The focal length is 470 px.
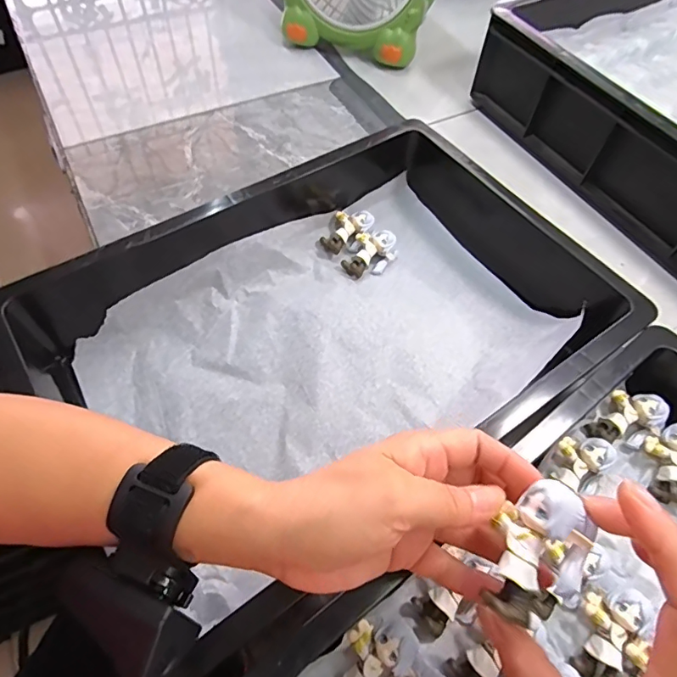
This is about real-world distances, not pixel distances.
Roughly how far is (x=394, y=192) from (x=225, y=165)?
8.86 inches

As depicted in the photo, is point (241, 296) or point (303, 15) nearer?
point (241, 296)

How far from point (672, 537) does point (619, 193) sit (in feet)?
1.59

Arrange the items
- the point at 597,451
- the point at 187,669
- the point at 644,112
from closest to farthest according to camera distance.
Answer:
the point at 187,669 < the point at 597,451 < the point at 644,112

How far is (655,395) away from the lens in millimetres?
379

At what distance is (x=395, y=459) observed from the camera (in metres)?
0.22

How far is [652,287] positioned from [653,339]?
0.610 ft

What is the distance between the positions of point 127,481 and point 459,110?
667mm

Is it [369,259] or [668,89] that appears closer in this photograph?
[369,259]

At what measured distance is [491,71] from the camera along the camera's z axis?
0.62 meters

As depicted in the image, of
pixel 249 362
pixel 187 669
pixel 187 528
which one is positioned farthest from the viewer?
pixel 249 362

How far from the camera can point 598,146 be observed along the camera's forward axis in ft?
1.75

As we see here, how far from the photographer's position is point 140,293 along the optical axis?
439 mm

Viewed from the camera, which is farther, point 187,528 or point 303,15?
point 303,15

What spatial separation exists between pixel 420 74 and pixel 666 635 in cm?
76.0

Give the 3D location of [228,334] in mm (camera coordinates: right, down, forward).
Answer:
(-104, -4, 445)

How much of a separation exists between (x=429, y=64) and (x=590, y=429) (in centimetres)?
62.0

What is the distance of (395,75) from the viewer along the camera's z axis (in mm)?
722

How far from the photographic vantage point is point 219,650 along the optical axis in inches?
9.87

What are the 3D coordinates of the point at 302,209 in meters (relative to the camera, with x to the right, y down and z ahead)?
(-0.041, -0.146, 0.532)

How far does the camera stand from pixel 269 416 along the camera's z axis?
411 millimetres

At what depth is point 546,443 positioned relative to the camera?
0.32 meters

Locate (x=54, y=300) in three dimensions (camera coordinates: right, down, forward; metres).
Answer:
(-0.239, -0.032, 0.396)
